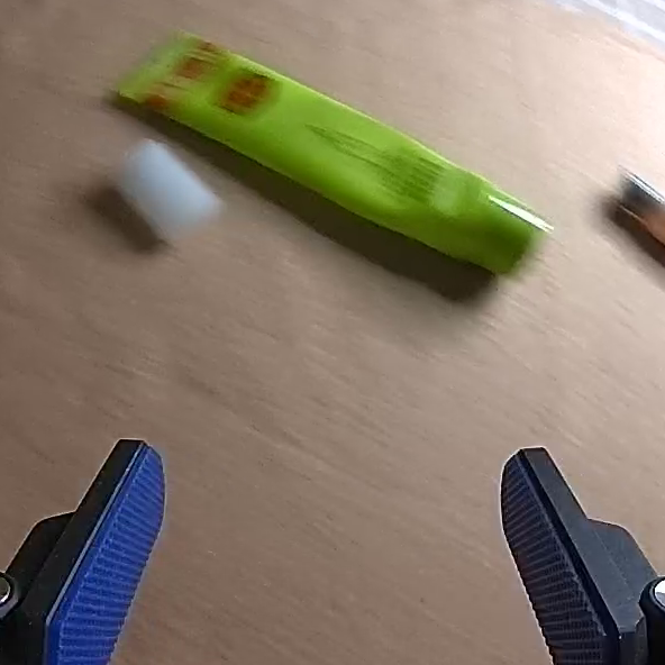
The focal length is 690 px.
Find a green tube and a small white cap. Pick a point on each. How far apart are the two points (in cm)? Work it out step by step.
Green tube: pixel (257, 111), depth: about 23.6 cm
Small white cap: pixel (163, 192), depth: about 20.9 cm
Gap across the image: about 4.1 cm
Depth gap = 23.6 - 20.9 = 2.7 cm
Distance = sqrt(gap across the image^2 + depth gap^2) = sqrt(4.1^2 + 2.7^2) = 4.9 cm
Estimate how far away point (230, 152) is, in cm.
23.8
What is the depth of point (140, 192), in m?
0.208
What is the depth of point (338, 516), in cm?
18.8
